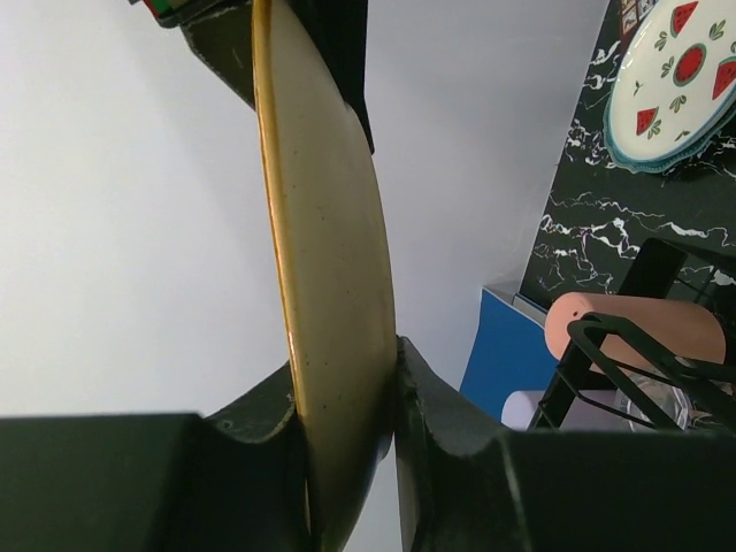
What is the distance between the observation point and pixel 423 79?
2.176ft

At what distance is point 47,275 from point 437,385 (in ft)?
2.450

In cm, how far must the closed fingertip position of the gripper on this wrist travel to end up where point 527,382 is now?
47.5

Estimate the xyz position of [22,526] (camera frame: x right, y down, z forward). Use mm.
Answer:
(-23, 16, 29)

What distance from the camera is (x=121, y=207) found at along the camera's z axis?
64.7 centimetres

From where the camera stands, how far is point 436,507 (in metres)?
0.060

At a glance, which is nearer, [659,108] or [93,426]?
[93,426]

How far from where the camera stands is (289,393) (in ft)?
0.287

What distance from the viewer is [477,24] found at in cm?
65.4

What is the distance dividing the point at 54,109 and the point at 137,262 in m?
0.230

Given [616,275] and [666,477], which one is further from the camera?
[616,275]

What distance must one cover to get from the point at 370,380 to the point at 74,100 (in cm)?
69.2

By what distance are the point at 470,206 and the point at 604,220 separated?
20.3 cm

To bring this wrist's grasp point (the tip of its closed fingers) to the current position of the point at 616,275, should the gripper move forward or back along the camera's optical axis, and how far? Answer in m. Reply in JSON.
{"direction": "forward", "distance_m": 0.399}

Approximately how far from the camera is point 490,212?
0.730 meters

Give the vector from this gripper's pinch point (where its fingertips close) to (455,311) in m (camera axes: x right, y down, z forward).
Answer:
(0.149, 0.033, 0.617)

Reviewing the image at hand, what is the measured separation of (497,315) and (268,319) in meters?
0.362

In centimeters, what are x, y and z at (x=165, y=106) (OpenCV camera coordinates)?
(-28.6, -24.3, 62.2)

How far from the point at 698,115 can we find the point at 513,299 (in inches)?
15.59

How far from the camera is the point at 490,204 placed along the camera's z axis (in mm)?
727

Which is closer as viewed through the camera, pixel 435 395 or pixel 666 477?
pixel 666 477

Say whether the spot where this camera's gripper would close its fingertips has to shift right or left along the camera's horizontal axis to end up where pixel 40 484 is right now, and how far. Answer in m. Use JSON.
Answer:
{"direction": "left", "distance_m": 0.021}

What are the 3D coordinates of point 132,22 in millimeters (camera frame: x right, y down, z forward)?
(-315, -343, 590)

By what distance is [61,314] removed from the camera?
673 mm

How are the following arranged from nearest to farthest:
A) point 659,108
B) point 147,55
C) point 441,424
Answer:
1. point 441,424
2. point 659,108
3. point 147,55

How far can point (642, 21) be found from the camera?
1.870ft

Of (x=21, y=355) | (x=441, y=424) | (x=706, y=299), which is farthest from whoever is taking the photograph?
(x=21, y=355)
